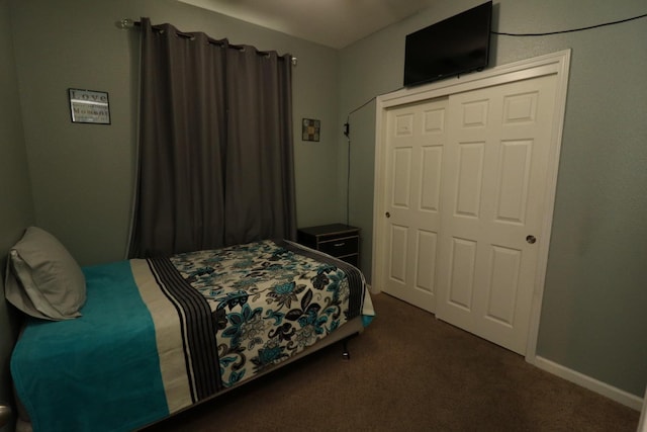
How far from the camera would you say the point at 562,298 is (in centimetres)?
196

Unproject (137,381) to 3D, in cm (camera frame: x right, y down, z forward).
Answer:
(-86, 77, 137)

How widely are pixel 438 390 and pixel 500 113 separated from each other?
6.40ft

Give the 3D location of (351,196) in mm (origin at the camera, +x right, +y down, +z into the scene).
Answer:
(327, -226, 3488)

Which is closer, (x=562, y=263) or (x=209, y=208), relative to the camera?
(x=562, y=263)

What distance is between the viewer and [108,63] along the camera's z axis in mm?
2227

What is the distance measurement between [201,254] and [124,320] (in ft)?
3.52

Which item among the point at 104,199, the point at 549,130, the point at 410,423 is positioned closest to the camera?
the point at 410,423

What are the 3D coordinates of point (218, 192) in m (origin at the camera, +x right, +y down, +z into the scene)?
(-0.95, -0.21, 2.68)

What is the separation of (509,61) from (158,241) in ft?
9.78

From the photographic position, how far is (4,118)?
1.56m

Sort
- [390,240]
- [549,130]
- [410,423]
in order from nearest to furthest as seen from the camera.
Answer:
1. [410,423]
2. [549,130]
3. [390,240]

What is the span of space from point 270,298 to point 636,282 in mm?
2086

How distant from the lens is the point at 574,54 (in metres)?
1.78

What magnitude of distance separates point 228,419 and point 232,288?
0.72m

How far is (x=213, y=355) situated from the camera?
1.56 meters

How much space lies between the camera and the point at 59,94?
2.09 metres

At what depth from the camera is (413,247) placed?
2.95 meters

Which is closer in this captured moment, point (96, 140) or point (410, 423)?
point (410, 423)

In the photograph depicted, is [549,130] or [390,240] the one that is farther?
[390,240]

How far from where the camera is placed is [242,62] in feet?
8.92

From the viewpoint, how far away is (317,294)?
1924 millimetres

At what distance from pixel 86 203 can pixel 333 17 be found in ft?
8.52
